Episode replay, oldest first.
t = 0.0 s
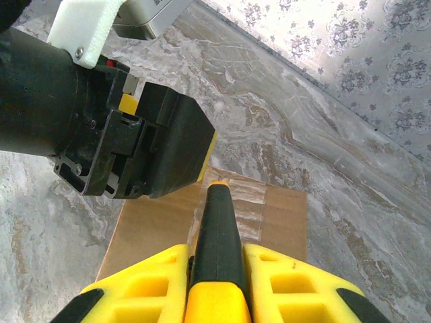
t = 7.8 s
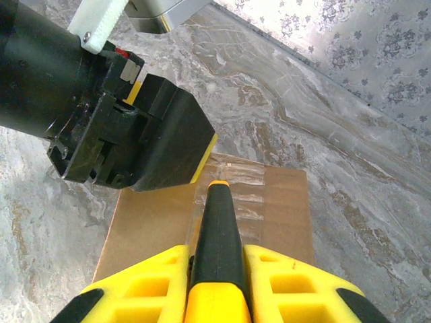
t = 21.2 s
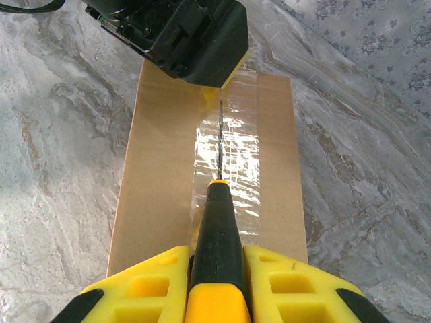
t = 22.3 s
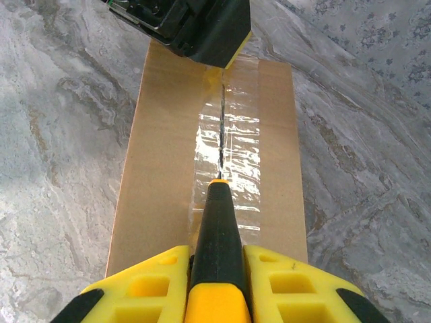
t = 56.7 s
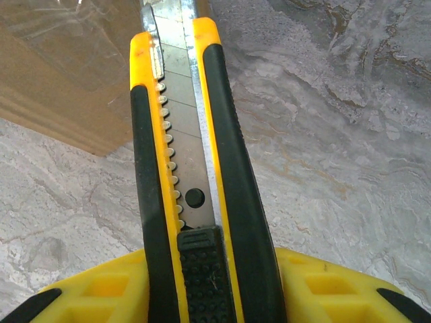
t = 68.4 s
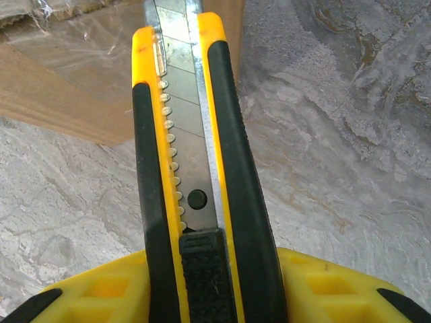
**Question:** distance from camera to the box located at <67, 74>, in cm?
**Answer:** 11.7 cm

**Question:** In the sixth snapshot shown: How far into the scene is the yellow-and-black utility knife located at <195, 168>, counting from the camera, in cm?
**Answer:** 7.4 cm

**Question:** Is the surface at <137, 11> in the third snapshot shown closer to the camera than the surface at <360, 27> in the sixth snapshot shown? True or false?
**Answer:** true

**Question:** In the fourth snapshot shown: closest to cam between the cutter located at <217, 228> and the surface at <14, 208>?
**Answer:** the cutter located at <217, 228>

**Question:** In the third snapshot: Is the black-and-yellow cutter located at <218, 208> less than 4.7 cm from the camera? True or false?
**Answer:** false

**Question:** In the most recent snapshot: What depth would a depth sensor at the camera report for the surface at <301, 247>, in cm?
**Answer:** 23.7 cm

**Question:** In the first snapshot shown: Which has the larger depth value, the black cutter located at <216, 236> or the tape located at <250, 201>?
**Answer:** the tape

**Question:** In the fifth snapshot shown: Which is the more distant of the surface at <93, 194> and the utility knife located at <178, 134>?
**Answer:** the surface at <93, 194>

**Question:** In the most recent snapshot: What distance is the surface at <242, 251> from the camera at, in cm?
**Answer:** 6.5 cm

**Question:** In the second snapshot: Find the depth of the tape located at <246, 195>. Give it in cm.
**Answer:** 18.9 cm

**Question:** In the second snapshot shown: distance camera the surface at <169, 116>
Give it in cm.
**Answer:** 13.6 cm

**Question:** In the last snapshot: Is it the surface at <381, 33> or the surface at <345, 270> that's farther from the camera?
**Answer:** the surface at <381, 33>

